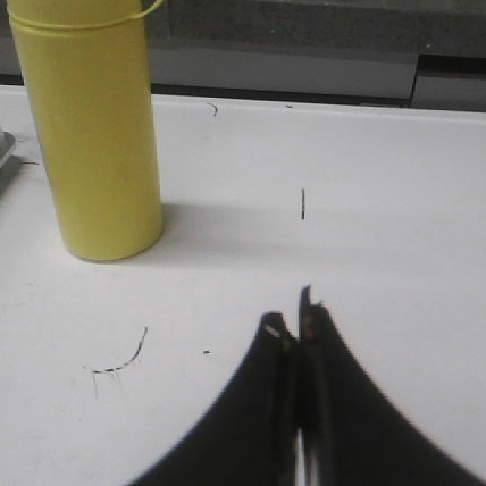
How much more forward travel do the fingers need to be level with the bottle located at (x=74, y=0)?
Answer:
Around 0.165 m
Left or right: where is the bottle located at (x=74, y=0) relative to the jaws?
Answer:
Left
